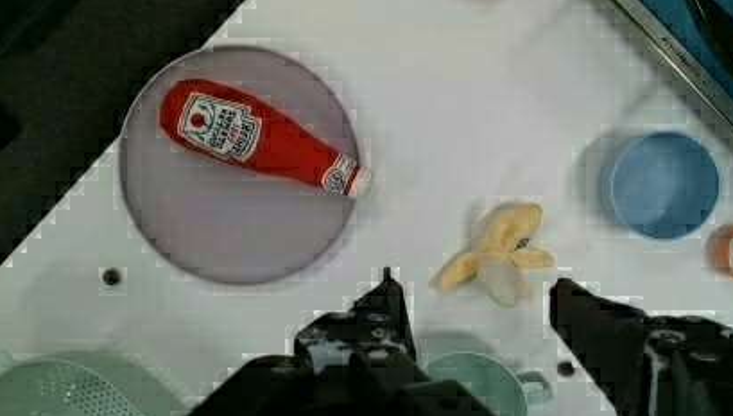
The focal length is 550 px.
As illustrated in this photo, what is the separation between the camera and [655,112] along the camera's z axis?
58.7 cm

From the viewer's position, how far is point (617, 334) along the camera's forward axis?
13.5 cm

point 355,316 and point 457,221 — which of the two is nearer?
point 355,316

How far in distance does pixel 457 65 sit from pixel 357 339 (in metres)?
0.508

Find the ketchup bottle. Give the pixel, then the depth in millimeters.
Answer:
(262, 140), 527 millimeters

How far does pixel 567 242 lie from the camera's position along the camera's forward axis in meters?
0.582

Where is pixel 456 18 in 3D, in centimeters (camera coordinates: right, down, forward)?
(9.4, -19.9, 58.0)

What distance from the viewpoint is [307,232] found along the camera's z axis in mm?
567

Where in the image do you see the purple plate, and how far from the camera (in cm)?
(219,237), 56.4 cm

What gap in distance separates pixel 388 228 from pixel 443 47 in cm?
19.9

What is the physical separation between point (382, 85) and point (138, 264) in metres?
0.313

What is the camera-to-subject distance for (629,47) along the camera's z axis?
1.924 feet

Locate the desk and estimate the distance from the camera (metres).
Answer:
(450,103), 0.581 metres

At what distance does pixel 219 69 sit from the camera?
0.562 meters

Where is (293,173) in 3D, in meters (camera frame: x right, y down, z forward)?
(-0.071, -0.034, 0.535)

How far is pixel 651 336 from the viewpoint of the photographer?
123 millimetres

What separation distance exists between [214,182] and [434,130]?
0.768 ft

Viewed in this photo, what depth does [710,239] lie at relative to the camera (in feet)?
1.924

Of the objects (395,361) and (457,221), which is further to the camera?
(457,221)
